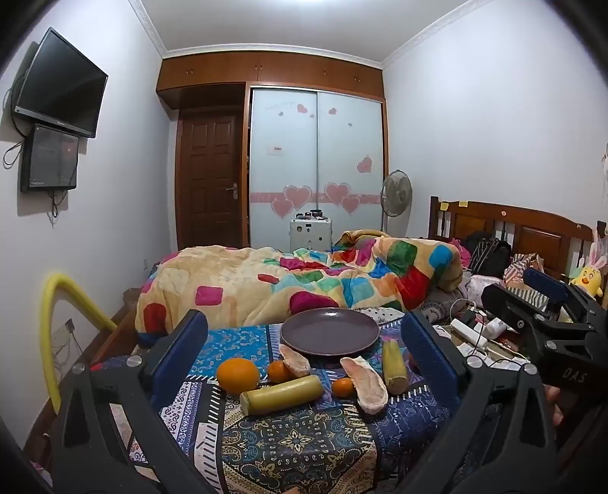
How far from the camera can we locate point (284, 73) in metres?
1.940

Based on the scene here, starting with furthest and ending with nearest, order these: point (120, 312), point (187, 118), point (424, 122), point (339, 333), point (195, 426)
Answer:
point (187, 118) > point (424, 122) > point (120, 312) > point (339, 333) > point (195, 426)

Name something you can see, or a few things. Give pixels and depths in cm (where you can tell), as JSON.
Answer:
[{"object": "colourful blanket", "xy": [304, 281]}, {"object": "patterned cloth", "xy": [296, 436], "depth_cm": 20.5}, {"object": "empty purple plate", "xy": [330, 331], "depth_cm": 45.5}, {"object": "yellow foam tube", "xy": [47, 320]}]

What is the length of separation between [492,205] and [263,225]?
1.965m

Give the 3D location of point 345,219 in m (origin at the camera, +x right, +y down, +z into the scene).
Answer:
(0.425, -0.265, 2.393)

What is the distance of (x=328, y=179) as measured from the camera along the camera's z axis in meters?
2.295

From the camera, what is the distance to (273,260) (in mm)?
1129

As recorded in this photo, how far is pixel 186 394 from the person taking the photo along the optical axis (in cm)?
26.0

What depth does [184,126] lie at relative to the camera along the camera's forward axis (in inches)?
93.66

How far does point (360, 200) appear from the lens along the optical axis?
7.856 feet

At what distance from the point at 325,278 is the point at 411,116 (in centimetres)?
191.8

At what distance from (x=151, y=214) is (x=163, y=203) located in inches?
15.51

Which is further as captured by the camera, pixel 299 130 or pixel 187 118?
pixel 187 118

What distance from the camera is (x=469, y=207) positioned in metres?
1.321

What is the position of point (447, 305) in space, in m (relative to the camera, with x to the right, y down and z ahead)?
(0.575, 0.244, 0.789)

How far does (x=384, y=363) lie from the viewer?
0.313 meters

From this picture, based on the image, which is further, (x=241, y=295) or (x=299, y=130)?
(x=299, y=130)

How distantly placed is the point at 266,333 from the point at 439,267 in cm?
64.9
